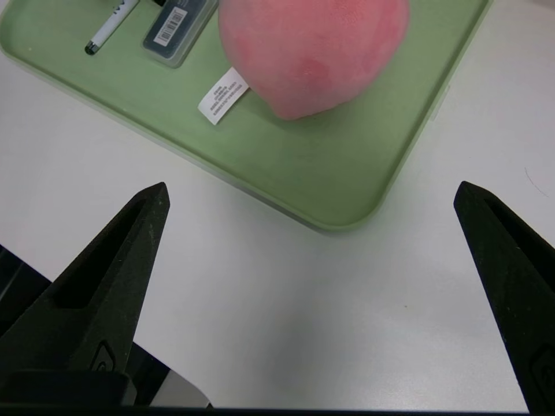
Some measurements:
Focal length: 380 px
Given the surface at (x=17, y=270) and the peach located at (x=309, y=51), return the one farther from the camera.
surface at (x=17, y=270)
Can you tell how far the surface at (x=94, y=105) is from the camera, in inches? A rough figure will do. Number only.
13
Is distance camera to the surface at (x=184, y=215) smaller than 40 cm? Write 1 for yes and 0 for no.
1
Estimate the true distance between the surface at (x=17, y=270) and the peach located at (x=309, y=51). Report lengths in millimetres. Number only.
426
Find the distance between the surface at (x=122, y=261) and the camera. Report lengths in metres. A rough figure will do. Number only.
0.09
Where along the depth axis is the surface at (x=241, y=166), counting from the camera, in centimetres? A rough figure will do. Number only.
29
